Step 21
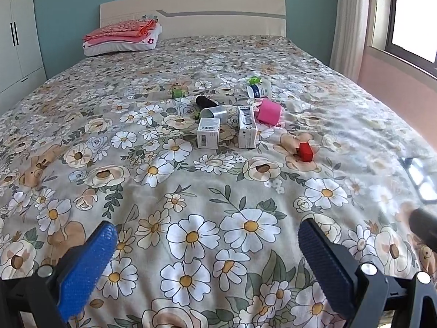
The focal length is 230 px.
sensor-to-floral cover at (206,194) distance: 36 centimetres
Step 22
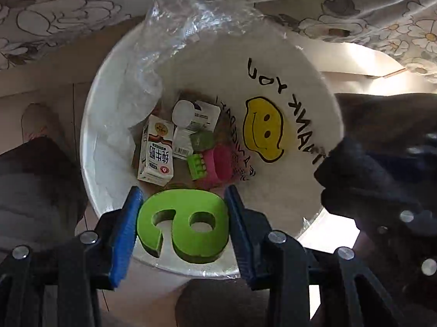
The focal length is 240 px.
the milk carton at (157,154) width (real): 5 centimetres
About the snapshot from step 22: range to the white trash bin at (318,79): 20 centimetres
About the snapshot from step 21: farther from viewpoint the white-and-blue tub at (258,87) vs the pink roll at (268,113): The white-and-blue tub
